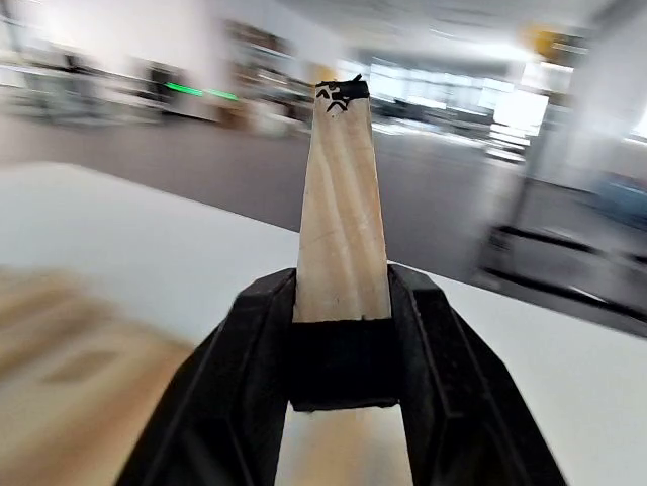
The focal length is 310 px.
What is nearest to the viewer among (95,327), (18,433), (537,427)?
(537,427)

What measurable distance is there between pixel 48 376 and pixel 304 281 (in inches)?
9.25

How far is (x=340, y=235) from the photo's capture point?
0.098 meters

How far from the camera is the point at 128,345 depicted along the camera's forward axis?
0.239 metres

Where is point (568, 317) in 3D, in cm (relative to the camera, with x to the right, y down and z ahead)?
(29.2, 7.3, 37.9)

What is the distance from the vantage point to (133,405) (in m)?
0.197

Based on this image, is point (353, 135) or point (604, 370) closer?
point (353, 135)

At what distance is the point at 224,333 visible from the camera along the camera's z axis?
0.207 feet

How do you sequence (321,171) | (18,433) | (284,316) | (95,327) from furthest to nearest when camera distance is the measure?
(95,327), (18,433), (321,171), (284,316)

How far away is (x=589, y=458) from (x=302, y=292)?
27.9 cm

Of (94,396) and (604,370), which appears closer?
(94,396)

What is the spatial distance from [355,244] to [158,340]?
0.221 meters

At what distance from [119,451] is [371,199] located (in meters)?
0.198

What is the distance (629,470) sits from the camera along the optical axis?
8.54 inches

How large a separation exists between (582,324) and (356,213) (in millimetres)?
409

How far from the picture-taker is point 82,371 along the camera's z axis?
8.53 inches

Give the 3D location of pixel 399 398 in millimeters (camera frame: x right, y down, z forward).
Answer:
(17, 36, 79)

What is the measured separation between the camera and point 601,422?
0.831ft

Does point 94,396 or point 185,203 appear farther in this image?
point 185,203

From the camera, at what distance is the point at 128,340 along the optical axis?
0.244m

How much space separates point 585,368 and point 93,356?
44.1 cm

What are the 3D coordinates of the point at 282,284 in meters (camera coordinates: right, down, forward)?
(-0.013, 0.007, 0.082)

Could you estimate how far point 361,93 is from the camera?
12.0cm
